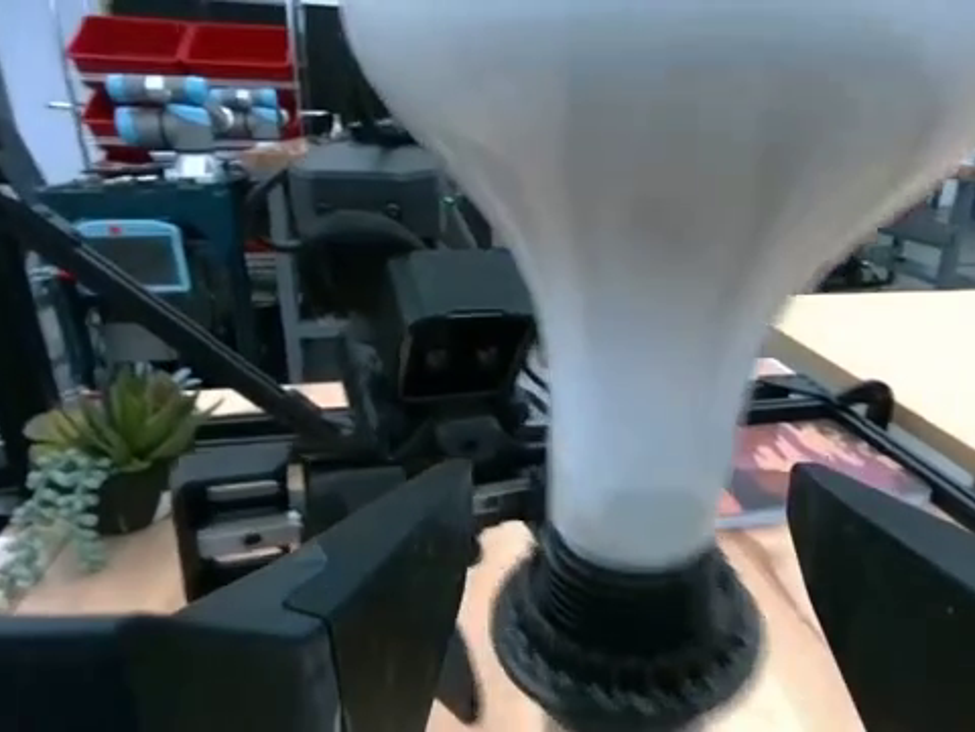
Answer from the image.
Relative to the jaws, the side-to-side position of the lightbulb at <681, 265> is 0.4 centimetres right.
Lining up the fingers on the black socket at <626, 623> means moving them 0.1 centimetres left and 3.2 centimetres down.
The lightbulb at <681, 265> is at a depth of 8.9 centimetres.
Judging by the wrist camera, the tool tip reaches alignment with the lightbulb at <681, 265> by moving up.
